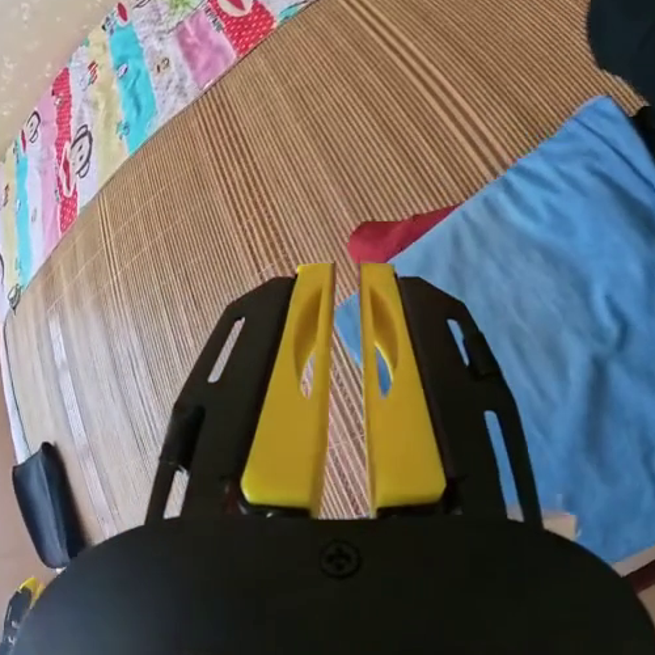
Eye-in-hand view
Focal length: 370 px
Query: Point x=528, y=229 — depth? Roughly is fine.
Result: 217 millimetres
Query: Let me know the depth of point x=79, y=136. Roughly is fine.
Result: 781 millimetres
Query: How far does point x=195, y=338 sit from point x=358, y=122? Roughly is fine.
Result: 402 millimetres
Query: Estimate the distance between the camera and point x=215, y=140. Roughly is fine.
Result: 551 millimetres
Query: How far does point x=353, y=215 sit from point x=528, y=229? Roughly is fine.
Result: 259 millimetres
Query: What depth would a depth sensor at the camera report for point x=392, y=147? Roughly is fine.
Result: 420 millimetres
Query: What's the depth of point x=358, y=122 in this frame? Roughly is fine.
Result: 438 millimetres
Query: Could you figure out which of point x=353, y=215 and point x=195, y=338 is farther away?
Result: point x=195, y=338
